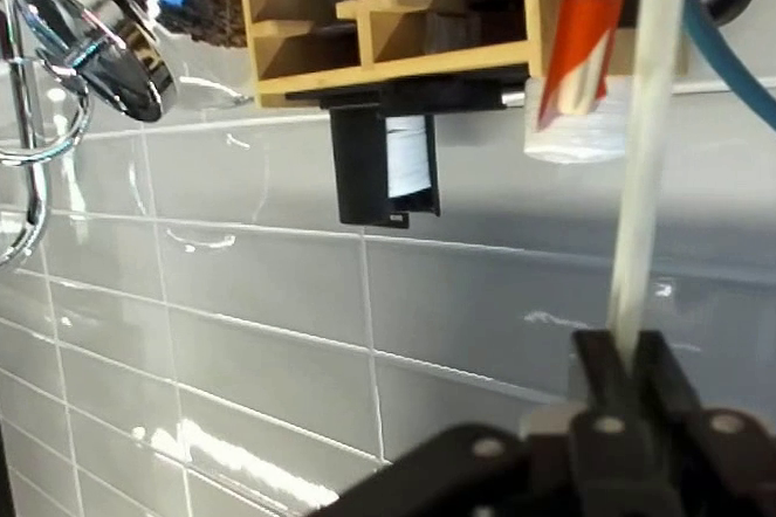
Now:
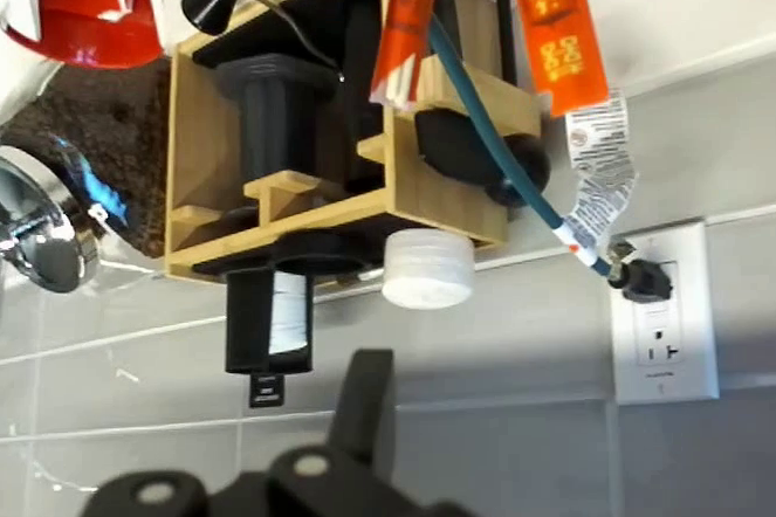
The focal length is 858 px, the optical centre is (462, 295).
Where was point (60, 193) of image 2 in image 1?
[110, 13]
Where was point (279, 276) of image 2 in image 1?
[392, 118]
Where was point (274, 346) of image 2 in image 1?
[394, 190]
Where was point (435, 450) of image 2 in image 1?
[589, 311]
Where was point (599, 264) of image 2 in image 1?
out of view
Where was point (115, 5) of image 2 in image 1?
out of view
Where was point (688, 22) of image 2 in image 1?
out of view
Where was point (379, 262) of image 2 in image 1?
[515, 90]
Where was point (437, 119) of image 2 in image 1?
out of view
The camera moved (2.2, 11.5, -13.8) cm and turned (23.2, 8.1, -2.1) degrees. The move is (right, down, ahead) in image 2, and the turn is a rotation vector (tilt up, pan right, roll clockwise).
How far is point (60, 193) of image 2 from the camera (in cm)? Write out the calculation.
Match in image 1: (110, 13)
Lens distortion: small
With the camera's turn undone = (110, 13) rotated by (-23.2, -8.1, 2.1) degrees = (-15, 349)
Disparity in y = 349 - 193 = 156 px
Pixels from centre = 349 - 295 = 54 px
Depth = (focal length * move down - pixels from centre * move ahead) / disparity = (858 * 11.5 - 54 * (-13.8)) / 156 = (9867 - (-745.2)) / 156 = 10612.2 / 156 = 68.0 cm
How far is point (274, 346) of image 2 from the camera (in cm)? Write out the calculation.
Match in image 1: (394, 190)
Lens distortion: small
With the camera's turn undone = (394, 190) rotated by (-23.2, -8.1, 2.1) degrees = (261, 542)
Disparity in y = 542 - 346 = 196 px
Pixels from centre = 542 - 295 = 247 px
Depth = (focal length * move down - pixels from centre * move ahead) / disparity = (858 * 11.5 - 247 * (-13.8)) / 196 = (9867 - (-3408.6)) / 196 = 13275.6 / 196 = 67.7 cm
